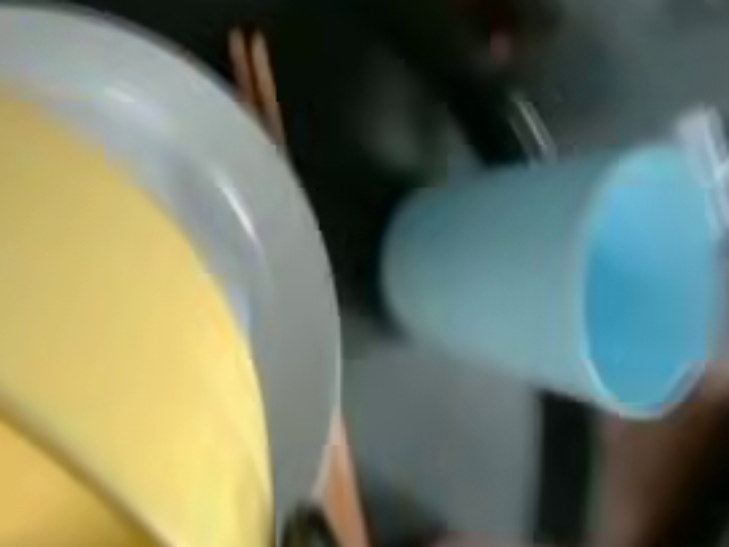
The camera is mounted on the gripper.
[request] Which sits in front relative to the camera, point x=475, y=467 or point x=379, y=36?
[reply] point x=379, y=36
[request] Which has more distance from the camera: point x=121, y=414 or point x=475, y=371?
[reply] point x=475, y=371
[request] Less than 20 centimetres between the lens and point x=424, y=143?
[reply] nope
[request] Give the 3D distance separating point x=486, y=146 and point x=121, y=414. Measure in centimetres. Don't use digits.
[reply] twenty-nine centimetres
